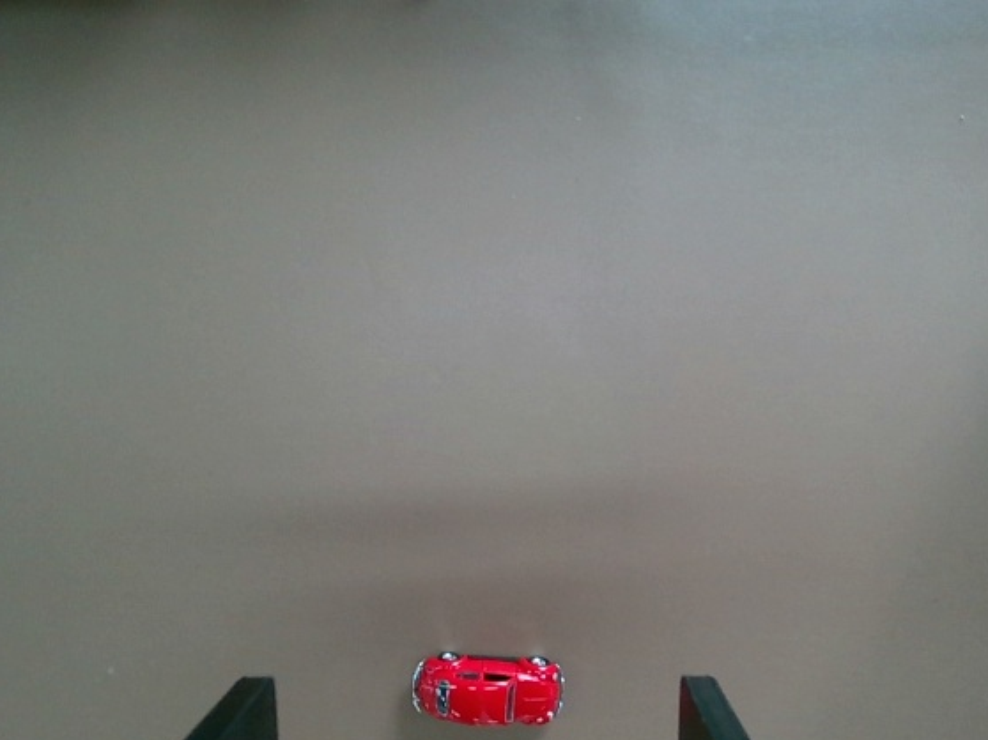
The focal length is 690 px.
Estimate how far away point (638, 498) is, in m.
0.527
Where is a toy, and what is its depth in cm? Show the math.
Pixel: (486, 687)
Opposite edges: (412, 686), (561, 694)
Apparent size = √((561 - 412)² + (694 - 686)²) = 149 px
True size ≈ 11.2 cm
Distance from the camera = focal length · true size / apparent size = 690 · 11.2 / 149 = 51.9 cm
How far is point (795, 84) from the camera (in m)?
0.508
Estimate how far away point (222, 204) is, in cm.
49.3
